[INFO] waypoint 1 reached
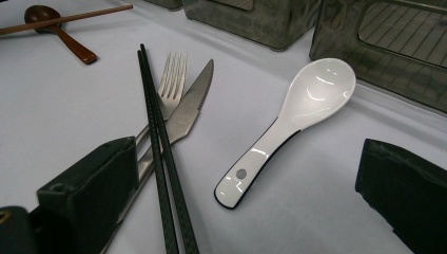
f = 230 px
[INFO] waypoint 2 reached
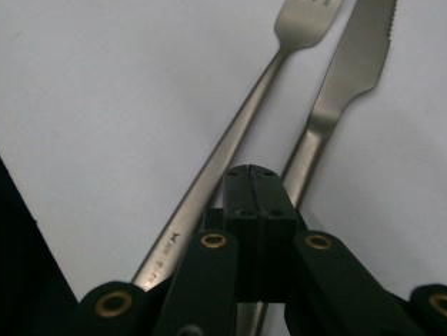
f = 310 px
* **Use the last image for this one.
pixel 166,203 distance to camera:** 12 cm.
